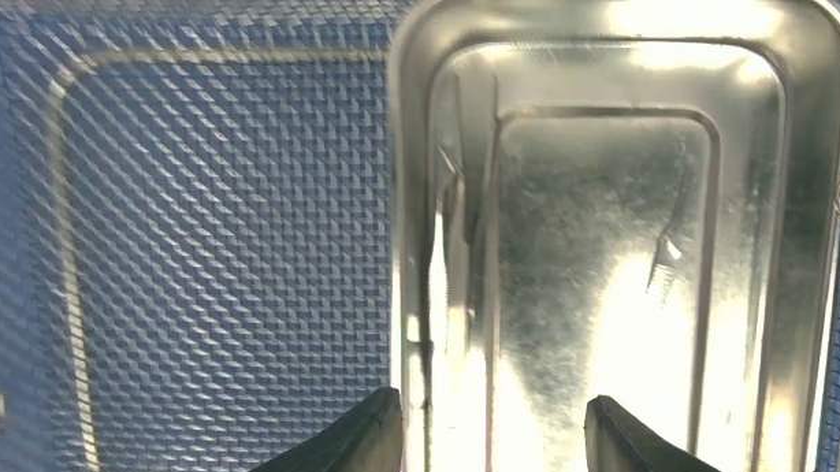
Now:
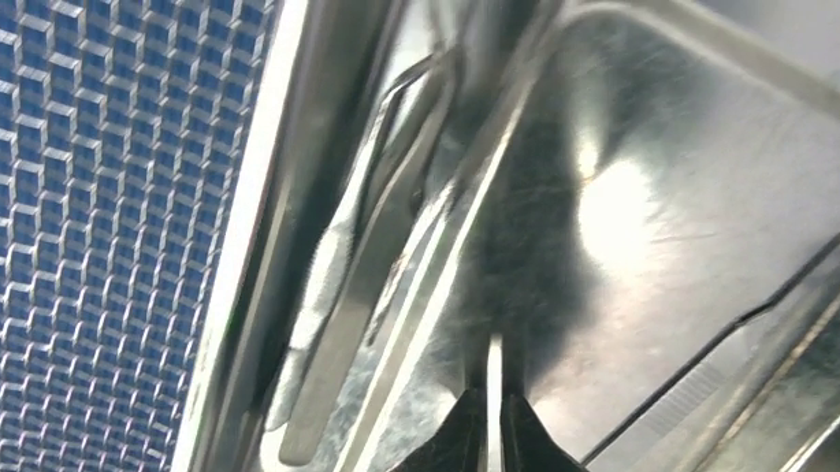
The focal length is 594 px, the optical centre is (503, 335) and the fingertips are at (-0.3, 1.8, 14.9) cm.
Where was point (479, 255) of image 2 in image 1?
[508, 256]
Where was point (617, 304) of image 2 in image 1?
[590, 252]
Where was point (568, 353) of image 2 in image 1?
[582, 286]
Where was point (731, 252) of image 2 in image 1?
[634, 205]
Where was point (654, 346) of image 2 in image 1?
[624, 268]
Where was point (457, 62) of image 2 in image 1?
[464, 172]
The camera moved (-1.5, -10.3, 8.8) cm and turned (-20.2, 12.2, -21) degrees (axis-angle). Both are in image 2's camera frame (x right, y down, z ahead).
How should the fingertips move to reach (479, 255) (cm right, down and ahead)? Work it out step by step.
Match in image 1: (508, 256)
Lens distortion: small
Corrected for the turn = (508, 256) rotated by (20.2, -12.2, 21) degrees = (449, 7)
Shift in y = 7 - 255 = -248 px
Pixels from centre = 7 - 335 = -328 px
Depth = (focal length * move down - pixels from centre * move ahead) / shift = (594 * (-10.3) - (-328) * 8.8) / (-248) = (-6118.2 - (-2886.4)) / (-248) = -3231.8 / (-248) = 13.0 cm
Right of the camera = (x - centre x) * depth / focal length = (479 - 503) * 13.0 / 594 = -0.5 cm
Down from the camera = (y - centre y) * depth / focal length = (255 - 335) * 13.0 / 594 = -1.8 cm
Offset = (right, down, depth) - fingertips = (-0.5, -1.8, 13.0) - (-0.3, 1.8, 14.9) = (-0.2, -3.6, -1.9) cm
Between the fingers? no
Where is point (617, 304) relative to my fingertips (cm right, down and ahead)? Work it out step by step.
Match in image 1: (590, 252)
Lens distortion: small
Corrected for the turn = (590, 252) rotated by (20.2, -12.2, 21) degrees = (534, 43)
Shift in y = 43 - 304 = -261 px
Pixels from centre = 43 - 335 = -292 px
Depth = (focal length * move down - pixels from centre * move ahead) / shift = (594 * (-10.3) - (-292) * 8.8) / (-261) = (-6118.2 - (-2569.6)) / (-261) = -3548.6 / (-261) = 13.6 cm
Right of the camera = (x - centre x) * depth / focal length = (617 - 503) * 13.6 / 594 = 2.6 cm
Down from the camera = (y - centre y) * depth / focal length = (304 - 335) * 13.6 / 594 = -0.7 cm
Offset = (right, down, depth) - fingertips = (2.6, -0.7, 13.6) - (-0.3, 1.8, 14.9) = (2.9, -2.5, -1.3) cm
Between the fingers? no
